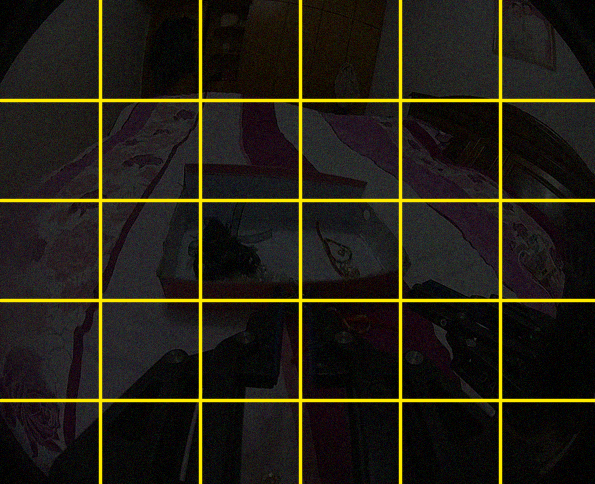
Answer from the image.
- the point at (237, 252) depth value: 9.0 in
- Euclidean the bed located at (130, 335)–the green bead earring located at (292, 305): 6.4 in
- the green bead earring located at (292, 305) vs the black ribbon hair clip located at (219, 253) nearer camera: the green bead earring
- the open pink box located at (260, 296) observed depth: 7.9 in
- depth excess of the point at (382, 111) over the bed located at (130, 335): 78.6 in
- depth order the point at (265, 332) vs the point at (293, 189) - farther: the point at (293, 189)
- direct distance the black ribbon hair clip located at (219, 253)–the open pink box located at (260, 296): 2.4 in
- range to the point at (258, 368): 2.6 in
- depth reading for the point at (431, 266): 12.5 in
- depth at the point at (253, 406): 5.5 in
